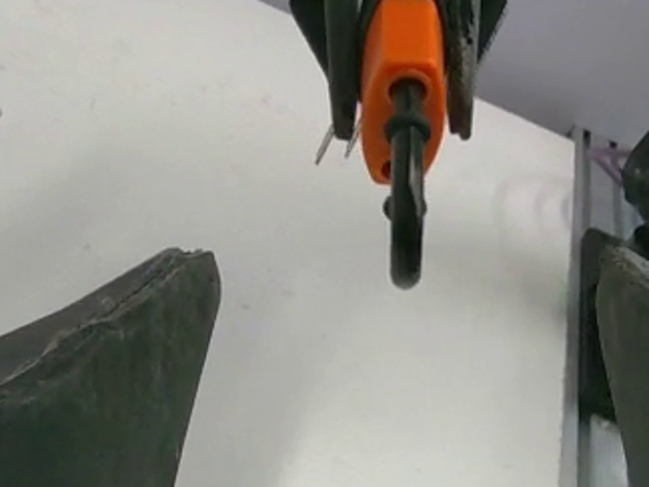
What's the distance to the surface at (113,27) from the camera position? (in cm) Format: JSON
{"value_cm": 62.1}
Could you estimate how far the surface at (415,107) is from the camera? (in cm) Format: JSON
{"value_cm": 17.0}
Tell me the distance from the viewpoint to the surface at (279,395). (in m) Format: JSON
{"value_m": 0.389}
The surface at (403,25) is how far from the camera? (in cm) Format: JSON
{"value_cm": 18.1}
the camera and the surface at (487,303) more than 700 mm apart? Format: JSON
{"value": false}
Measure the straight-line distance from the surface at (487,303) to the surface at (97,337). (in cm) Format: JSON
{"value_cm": 41.7}
